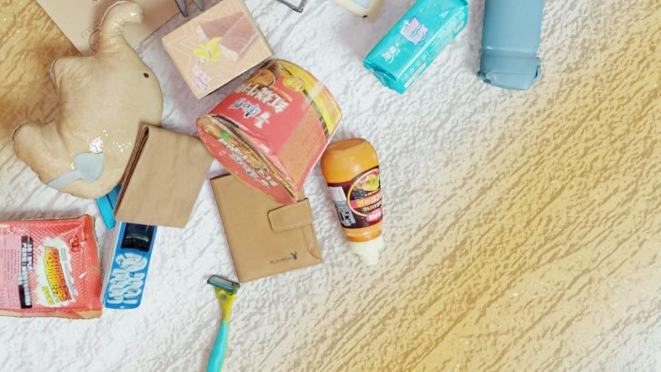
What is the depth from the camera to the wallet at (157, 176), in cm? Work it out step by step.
Opposite edges: (181, 133), (148, 225)
True size across the view ~ 11.2 cm
Size in the image = sqrt((181 - 148)**2 + (225 - 133)**2) = 98 px
Focal length ~ 750 px
Depth = focal length * true size / size in the image = 750 * 11.2 / 98 = 85.7 cm
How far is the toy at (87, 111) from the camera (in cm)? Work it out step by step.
Opposite edges: (141, 8), (31, 170)
True size across the view ~ 22.2 cm
Size in the image = sqrt((141 - 31)**2 + (170 - 8)**2) = 196 px
Depth = focal length * true size / size in the image = 750 * 22.2 / 196 = 84.9 cm
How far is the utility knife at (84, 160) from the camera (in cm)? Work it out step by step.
Opposite edges: (49, 68), (110, 229)
True size across the view ~ 20.5 cm
Size in the image = sqrt((110 - 49)**2 + (229 - 68)**2) = 172 px
Depth = focal length * true size / size in the image = 750 * 20.5 / 172 = 89.4 cm
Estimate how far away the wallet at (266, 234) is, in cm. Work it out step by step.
Opposite edges: (227, 174), (254, 280)
True size across the view ~ 12.9 cm
Size in the image = sqrt((254 - 227)**2 + (280 - 174)**2) = 109 px
Depth = focal length * true size / size in the image = 750 * 12.9 / 109 = 88.8 cm
